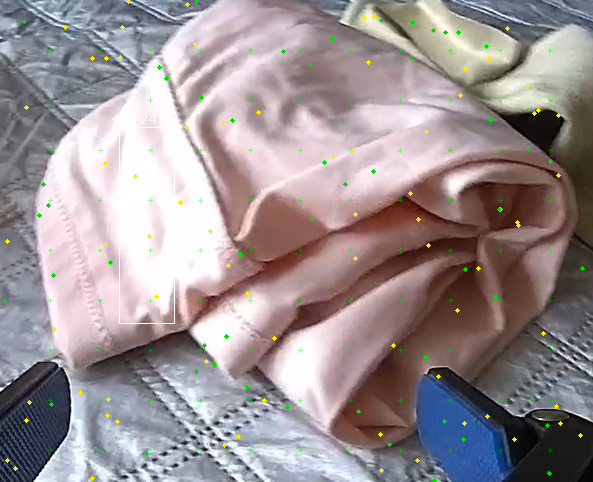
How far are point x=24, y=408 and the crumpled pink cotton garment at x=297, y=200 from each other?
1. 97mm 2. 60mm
1.
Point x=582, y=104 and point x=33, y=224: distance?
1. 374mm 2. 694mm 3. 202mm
3.
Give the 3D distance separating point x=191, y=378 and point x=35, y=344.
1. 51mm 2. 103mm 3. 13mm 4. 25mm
1.
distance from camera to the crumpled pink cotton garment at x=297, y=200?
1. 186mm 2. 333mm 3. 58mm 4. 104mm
1.
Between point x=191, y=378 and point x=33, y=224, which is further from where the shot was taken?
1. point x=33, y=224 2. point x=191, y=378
1.
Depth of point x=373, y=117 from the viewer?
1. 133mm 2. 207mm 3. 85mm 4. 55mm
2.
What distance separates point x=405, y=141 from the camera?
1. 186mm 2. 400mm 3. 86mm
1.
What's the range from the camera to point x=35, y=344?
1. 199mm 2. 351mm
1.
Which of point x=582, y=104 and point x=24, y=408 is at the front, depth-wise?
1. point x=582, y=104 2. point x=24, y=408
2.
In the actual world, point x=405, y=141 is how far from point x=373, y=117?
24mm
